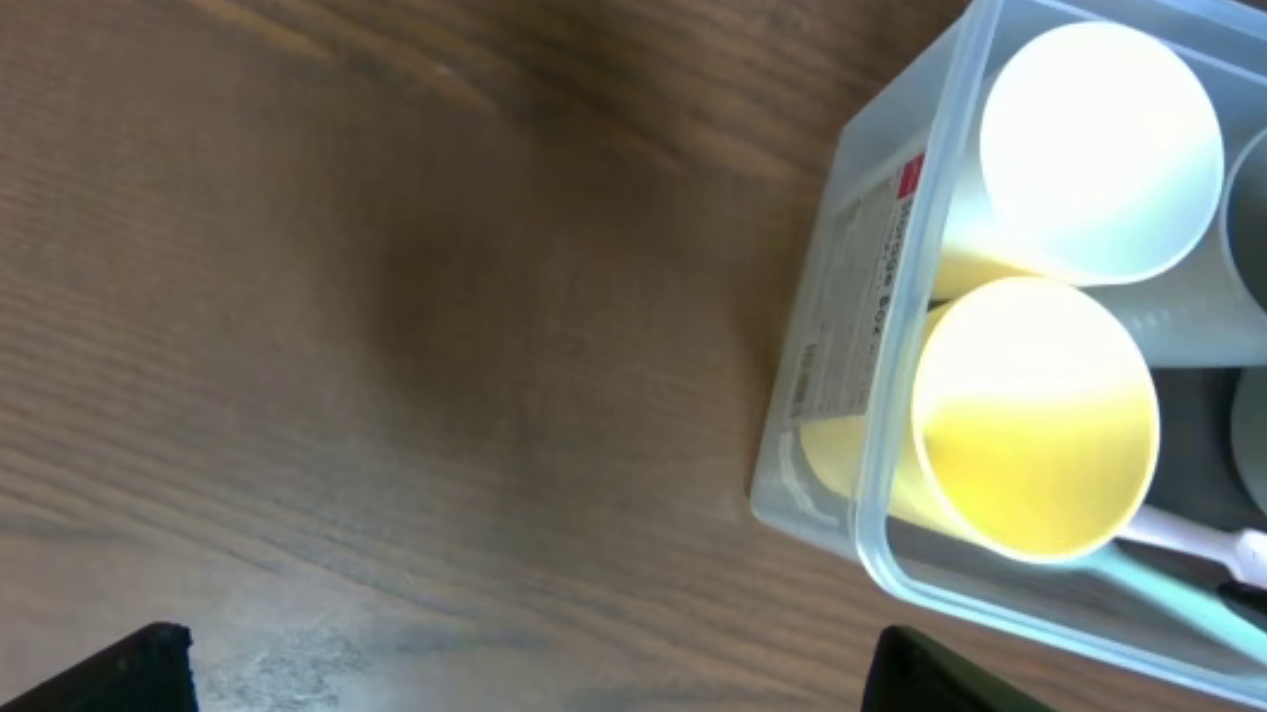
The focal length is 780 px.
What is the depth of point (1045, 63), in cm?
21.9
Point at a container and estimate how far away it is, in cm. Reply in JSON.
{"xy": [1122, 605], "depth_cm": 30.7}
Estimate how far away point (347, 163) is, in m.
0.28
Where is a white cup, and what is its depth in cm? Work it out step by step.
Location: (1084, 201)
Edges: (1063, 26), (1084, 285)
Size in pixels = sqrt((1084 - 1063)^2 + (285 - 26)^2) = 260 px
Real size ≈ 7.4 cm
Distance from the camera = focal length * real size / size in pixels = 780 * 7.4 / 260 = 22.2 cm
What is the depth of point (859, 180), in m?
0.26
